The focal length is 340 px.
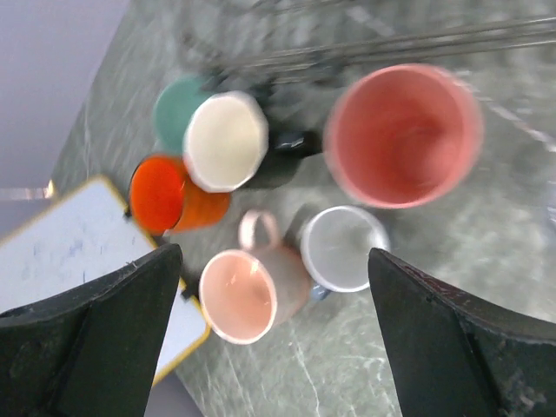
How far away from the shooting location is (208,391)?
0.461 m

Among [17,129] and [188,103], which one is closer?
[188,103]

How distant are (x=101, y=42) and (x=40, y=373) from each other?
0.587 m

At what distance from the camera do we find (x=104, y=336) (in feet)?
0.280

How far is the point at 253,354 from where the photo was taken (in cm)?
42.2

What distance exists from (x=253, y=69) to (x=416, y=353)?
14.80 inches

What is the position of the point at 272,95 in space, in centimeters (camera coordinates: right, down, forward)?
(-0.5, -13.3, 39.3)

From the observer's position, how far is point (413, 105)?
0.264 m

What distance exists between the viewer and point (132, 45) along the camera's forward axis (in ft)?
1.655

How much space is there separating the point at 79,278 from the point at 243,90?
32.7 cm

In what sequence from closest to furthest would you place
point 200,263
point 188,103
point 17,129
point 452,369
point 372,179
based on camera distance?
point 452,369 → point 372,179 → point 188,103 → point 200,263 → point 17,129

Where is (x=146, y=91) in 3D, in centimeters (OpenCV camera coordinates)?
(-19.1, -17.4, 49.4)

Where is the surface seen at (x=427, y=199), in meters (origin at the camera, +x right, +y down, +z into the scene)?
(0.090, -0.007, 0.201)

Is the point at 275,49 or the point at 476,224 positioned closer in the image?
the point at 476,224

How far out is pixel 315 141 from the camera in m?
0.276

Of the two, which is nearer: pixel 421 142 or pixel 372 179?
pixel 372 179

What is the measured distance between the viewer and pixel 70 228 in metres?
0.481

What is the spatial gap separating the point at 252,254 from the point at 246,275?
0.083 meters

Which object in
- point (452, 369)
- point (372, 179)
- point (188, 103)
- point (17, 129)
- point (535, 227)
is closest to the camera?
point (452, 369)

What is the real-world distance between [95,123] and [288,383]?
49.3 cm

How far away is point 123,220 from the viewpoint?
48.3 cm

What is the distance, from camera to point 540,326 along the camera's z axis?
7.0 centimetres

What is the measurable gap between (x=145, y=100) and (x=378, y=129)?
1.192 ft
